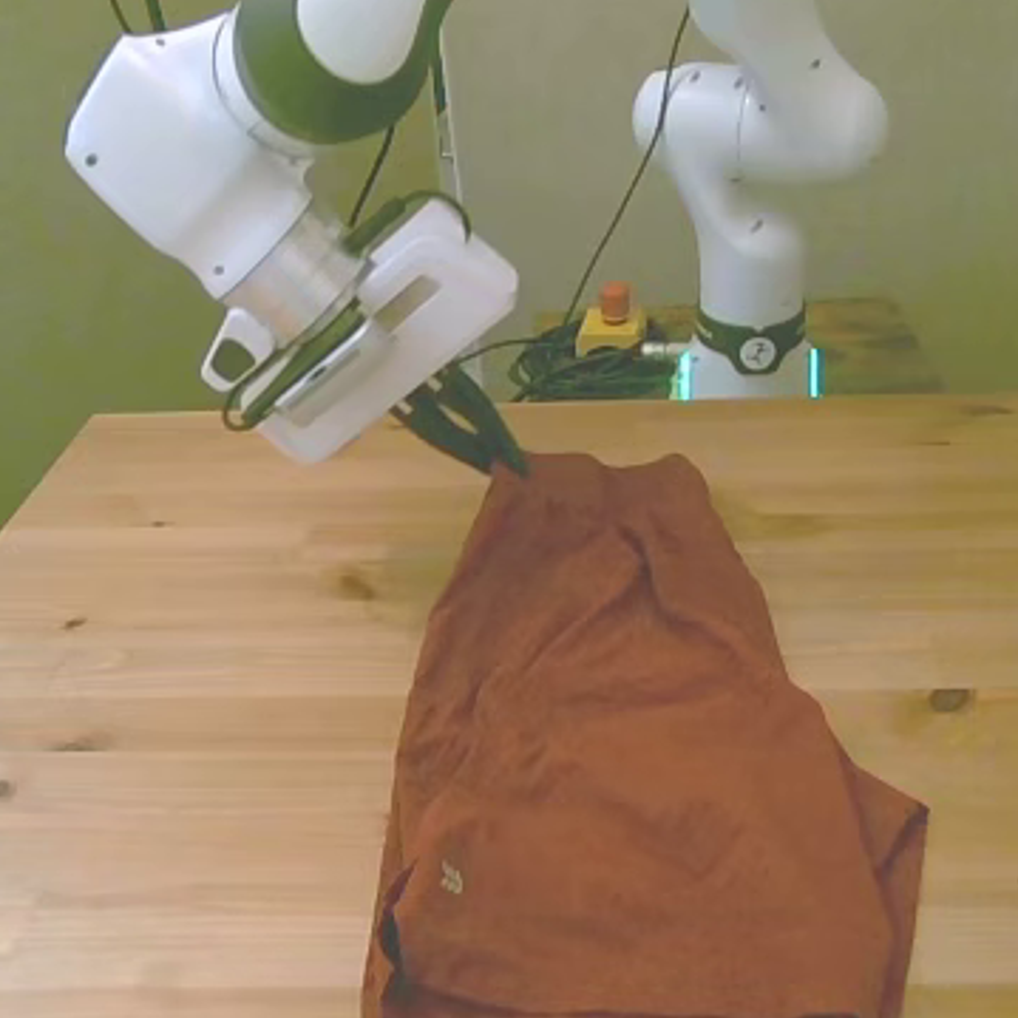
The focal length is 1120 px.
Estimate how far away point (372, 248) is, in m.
0.68
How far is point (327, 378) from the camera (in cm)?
71.8
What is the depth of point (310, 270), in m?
0.65
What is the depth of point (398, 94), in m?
0.59
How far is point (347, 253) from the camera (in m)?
0.67
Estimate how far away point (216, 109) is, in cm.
63.8
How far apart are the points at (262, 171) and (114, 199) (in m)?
0.08
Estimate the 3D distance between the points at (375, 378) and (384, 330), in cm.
3.7
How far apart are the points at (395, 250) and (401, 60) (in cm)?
11.4
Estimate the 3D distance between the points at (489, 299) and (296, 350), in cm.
12.9
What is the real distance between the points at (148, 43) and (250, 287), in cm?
14.2
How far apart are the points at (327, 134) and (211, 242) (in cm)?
10.2
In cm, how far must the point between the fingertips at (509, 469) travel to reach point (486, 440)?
3.6
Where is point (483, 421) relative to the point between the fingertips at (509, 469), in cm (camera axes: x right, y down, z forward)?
-1.5, -3.2, -3.1
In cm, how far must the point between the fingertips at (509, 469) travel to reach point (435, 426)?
6.4
